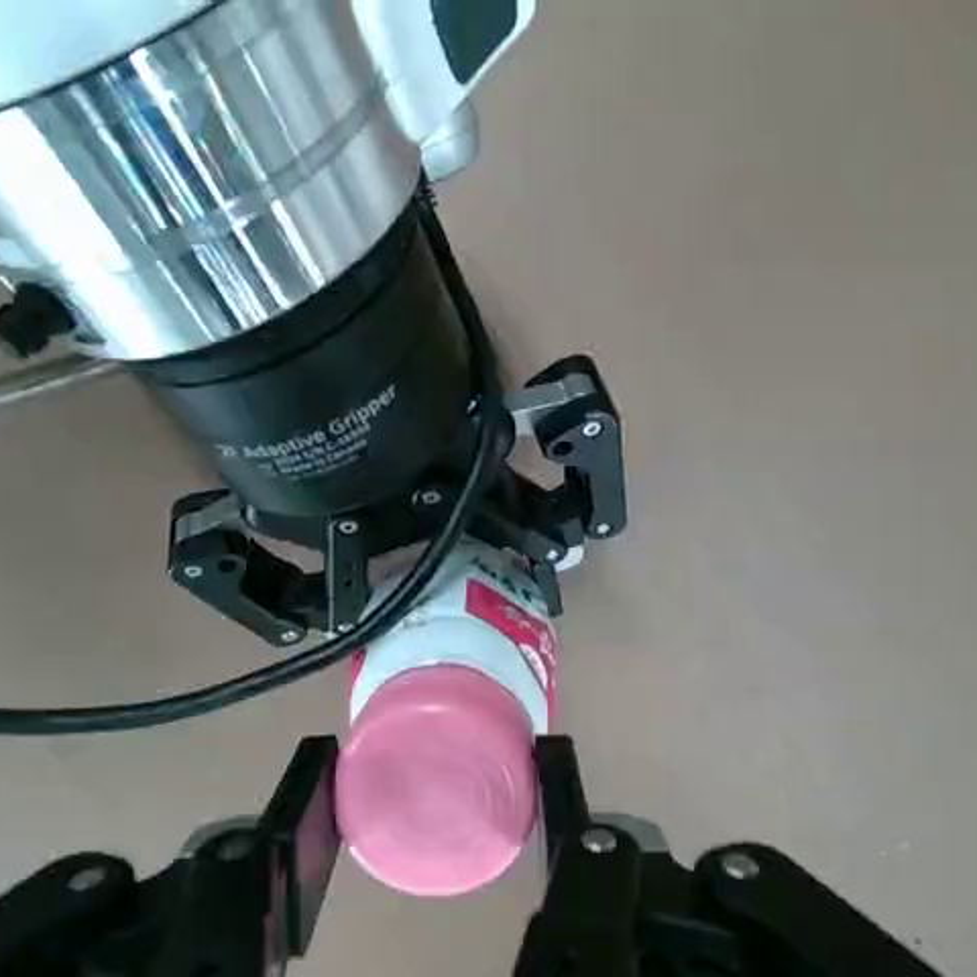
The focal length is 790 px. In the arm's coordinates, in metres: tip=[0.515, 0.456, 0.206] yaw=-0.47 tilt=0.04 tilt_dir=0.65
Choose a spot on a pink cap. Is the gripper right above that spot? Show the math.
Pink cap: at (436, 796)
Going straight down, the gripper lands at: (442, 767)
Gap right in the picture ≈ 0.000 m
Gap up in the picture ≈ -0.001 m
Picture right, in the arm's axes = (cos(yaw), sin(yaw)) = (cos(-0.47), sin(-0.47)) = (0.892, -0.453)
Picture up, in the arm's axes = (-sin(yaw), cos(yaw)) = (0.453, 0.892)
Move = gap right × picture right + gap up × picture up = 0.000 × (0.892, -0.453) + (-0.001) × (0.453, 0.892) = (0.000, -0.001) m
New position = tip + move = (0.515, 0.456) + (0.000, -0.001) = (0.515, 0.455) m
Distance to move = √(0.000² + (-0.001)²) = 0.001 m
Lined up (within 0.02 m)? 0.001 < 0.02, so yes
